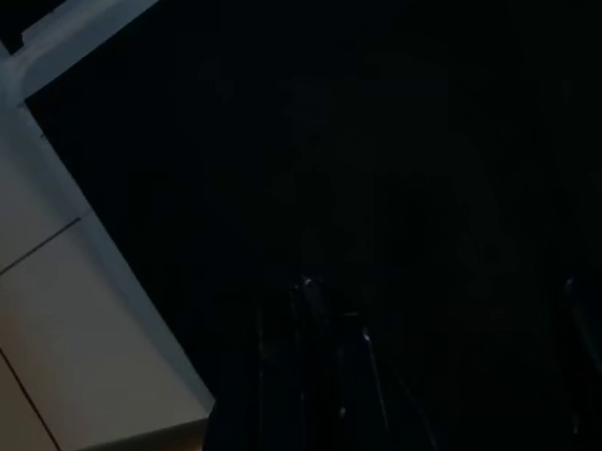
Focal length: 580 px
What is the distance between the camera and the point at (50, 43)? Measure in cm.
66.0
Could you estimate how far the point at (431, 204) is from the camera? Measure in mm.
629
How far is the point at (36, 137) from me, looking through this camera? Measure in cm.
65.9
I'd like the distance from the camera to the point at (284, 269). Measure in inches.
24.8
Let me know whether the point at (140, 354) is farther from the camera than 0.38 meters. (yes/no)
yes
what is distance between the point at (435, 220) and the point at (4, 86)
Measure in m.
0.519
